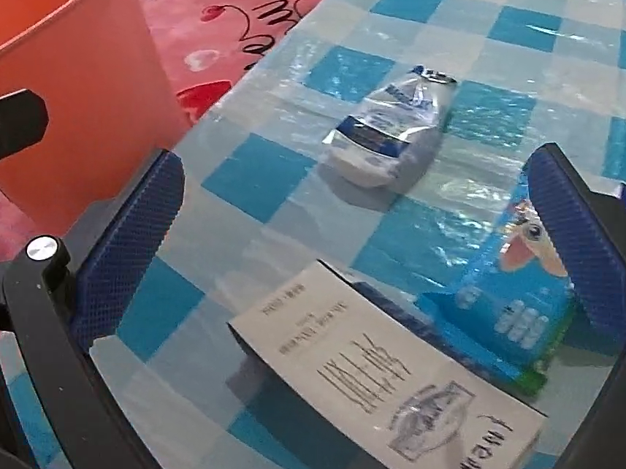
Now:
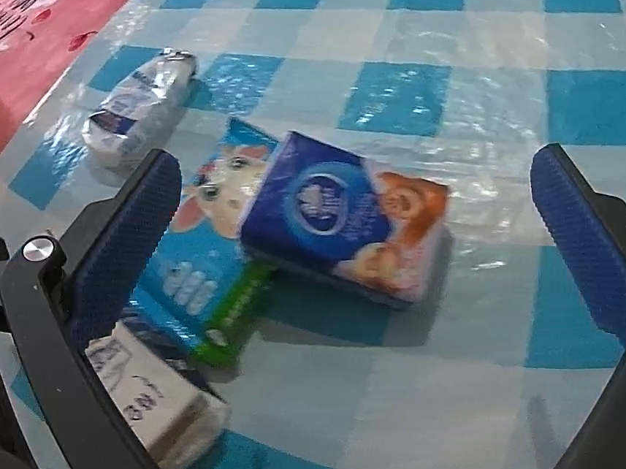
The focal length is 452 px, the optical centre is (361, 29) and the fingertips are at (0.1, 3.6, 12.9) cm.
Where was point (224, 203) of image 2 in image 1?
[549, 243]
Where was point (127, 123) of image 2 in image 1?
[397, 145]
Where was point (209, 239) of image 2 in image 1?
[538, 277]
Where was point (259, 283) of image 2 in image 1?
[573, 316]
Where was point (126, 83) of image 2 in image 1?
[377, 97]
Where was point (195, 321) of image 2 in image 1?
[527, 354]
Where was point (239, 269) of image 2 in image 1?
[567, 304]
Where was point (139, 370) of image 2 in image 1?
[484, 409]
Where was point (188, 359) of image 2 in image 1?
[513, 391]
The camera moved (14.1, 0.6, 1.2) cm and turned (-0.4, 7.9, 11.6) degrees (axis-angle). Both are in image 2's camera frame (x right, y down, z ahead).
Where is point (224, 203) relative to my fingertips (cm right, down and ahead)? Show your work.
Match in image 1: (549, 243)
Lens distortion: too large to triangulate
Depth by eye ≈ 18.2 cm
Right of the camera ≈ -6.0 cm
Down from the camera ≈ 7.7 cm
From the fingertips = (right, down, depth) - fingertips = (-6.0, 7.7, 18.2) - (0.1, 3.6, 12.9) = (-6.1, 4.1, 5.3) cm
Between the fingers? no
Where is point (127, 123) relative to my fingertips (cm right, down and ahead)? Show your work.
Match in image 1: (397, 145)
Lens distortion: too large to triangulate
Depth by eye ≈ 24.4 cm
Right of the camera ≈ -14.2 cm
Down from the camera ≈ 5.7 cm
From the fingertips = (right, down, depth) - fingertips = (-14.2, 5.7, 24.4) - (0.1, 3.6, 12.9) = (-14.3, 2.1, 11.5) cm
Between the fingers? no
